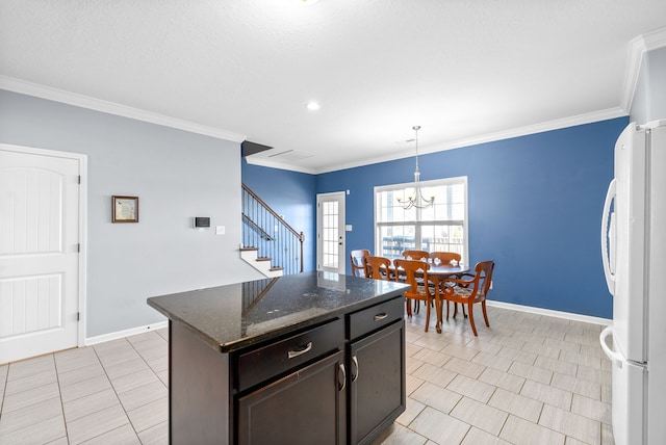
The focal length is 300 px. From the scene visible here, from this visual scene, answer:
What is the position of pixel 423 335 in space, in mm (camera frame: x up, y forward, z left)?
(-1328, 3514, -1059)

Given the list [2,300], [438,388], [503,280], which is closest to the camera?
[438,388]

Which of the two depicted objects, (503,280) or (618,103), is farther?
(503,280)

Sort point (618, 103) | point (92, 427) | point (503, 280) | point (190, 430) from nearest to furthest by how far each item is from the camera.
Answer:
point (190, 430) → point (92, 427) → point (618, 103) → point (503, 280)

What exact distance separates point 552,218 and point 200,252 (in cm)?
496

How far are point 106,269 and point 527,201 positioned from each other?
561 centimetres

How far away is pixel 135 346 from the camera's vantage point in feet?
10.6

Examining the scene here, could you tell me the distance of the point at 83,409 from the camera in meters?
2.14

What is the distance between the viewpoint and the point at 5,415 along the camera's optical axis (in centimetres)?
206

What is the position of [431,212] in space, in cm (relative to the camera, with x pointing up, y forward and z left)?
(18, 553, -182)

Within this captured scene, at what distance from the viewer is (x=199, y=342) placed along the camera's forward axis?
1.28 metres

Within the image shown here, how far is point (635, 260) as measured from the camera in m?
1.40

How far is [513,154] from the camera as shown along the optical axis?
14.9 feet

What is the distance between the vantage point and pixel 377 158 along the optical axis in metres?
6.29

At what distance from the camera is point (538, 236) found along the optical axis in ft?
14.1

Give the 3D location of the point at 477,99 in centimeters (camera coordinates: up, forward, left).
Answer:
(141, 341, -164)

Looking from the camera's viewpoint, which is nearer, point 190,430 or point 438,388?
point 190,430

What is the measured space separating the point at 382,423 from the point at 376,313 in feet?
2.16

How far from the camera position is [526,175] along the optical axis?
4.42 metres

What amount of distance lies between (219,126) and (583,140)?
496 centimetres

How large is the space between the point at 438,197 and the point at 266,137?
10.5 feet

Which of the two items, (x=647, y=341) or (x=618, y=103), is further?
(x=618, y=103)

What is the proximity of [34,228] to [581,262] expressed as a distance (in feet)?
21.0
